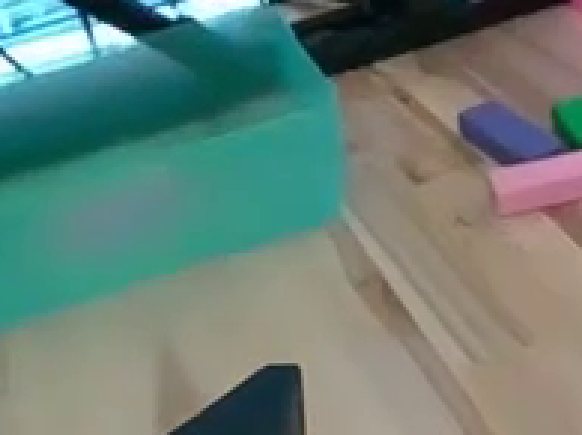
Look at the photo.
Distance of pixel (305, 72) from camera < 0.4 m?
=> no
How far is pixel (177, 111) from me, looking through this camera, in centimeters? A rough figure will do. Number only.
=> 64
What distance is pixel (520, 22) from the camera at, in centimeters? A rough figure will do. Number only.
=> 69
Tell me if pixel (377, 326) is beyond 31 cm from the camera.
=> yes
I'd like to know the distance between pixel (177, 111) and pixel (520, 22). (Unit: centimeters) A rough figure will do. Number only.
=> 25
